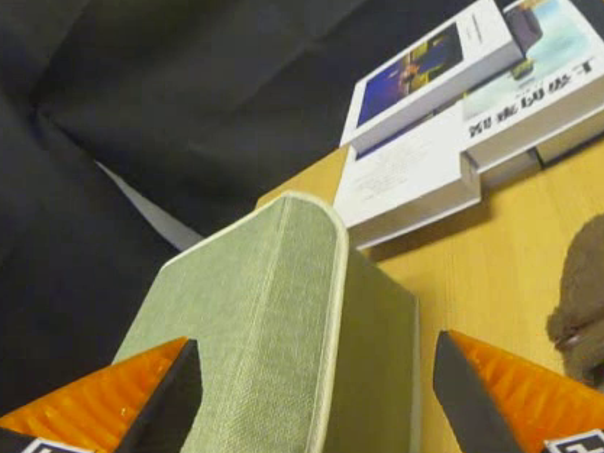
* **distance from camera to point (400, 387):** 32.3 cm
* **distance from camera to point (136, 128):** 99.5 cm
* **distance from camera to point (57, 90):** 97.5 cm
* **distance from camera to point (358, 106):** 58.2 cm
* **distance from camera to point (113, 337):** 97.8 cm
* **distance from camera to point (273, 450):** 21.1 cm
